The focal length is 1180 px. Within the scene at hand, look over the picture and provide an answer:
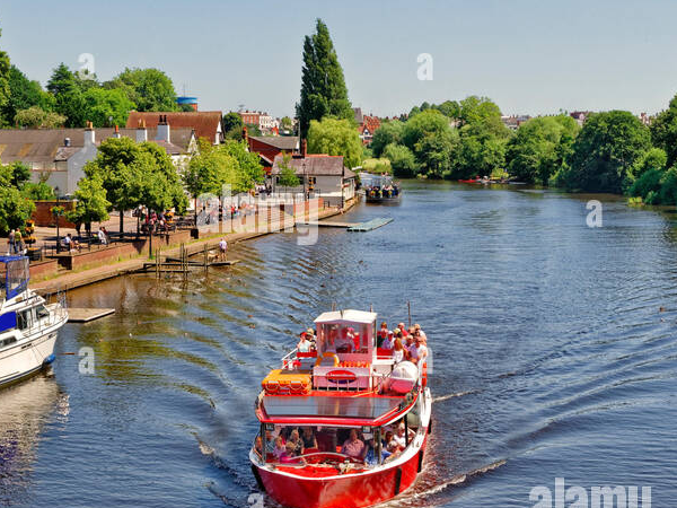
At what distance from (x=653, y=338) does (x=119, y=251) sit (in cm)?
3641

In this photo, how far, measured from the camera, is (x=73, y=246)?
75.8m

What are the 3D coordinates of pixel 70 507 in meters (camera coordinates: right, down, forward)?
(-6.84, 6.47, 29.68)

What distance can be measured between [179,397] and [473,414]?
10.1m

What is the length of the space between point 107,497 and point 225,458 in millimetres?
4539

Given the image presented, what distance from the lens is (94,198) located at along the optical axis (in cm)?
7557

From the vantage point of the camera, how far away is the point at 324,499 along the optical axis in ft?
94.6

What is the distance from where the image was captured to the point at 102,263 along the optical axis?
72778 millimetres

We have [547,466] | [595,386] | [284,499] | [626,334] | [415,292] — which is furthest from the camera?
[415,292]

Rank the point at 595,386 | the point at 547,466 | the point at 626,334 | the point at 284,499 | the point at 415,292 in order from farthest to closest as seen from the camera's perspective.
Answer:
1. the point at 415,292
2. the point at 626,334
3. the point at 595,386
4. the point at 547,466
5. the point at 284,499

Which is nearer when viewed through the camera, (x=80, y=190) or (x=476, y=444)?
(x=476, y=444)

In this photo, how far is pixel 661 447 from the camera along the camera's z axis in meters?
36.3

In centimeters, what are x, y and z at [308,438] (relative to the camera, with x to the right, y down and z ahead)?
(-79, 483, 3086)

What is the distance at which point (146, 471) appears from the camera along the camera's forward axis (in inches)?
1292

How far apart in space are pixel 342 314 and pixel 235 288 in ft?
107

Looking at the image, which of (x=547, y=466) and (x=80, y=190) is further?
(x=80, y=190)

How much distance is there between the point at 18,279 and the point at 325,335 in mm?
17416

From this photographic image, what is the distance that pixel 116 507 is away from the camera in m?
29.7

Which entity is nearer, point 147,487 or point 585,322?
point 147,487

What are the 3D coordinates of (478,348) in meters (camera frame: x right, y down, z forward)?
(5.93, 4.00, 50.55)

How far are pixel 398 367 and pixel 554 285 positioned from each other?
121ft

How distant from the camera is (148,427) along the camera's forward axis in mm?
37450

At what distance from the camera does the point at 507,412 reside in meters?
40.1
